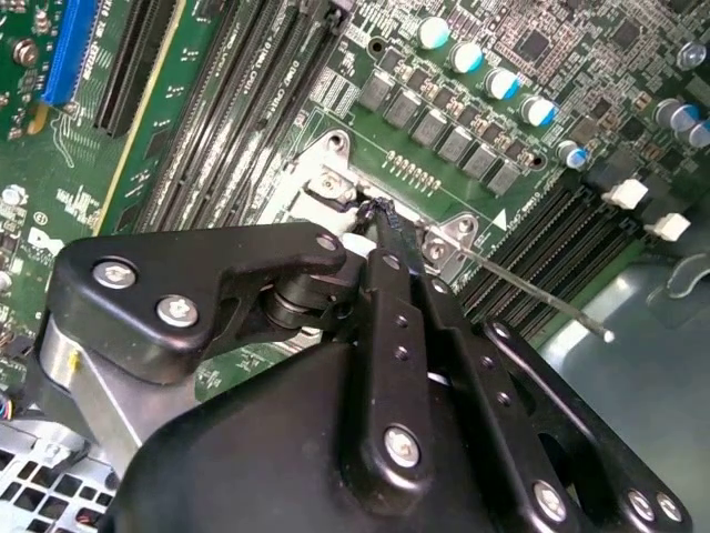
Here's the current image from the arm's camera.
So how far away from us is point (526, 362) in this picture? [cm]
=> 11.5 cm
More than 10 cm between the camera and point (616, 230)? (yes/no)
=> yes
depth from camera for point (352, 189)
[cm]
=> 15.6 cm
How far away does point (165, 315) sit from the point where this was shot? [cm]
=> 6.9 cm
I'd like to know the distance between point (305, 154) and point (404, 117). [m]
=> 0.037 m
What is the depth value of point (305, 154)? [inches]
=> 6.0 in
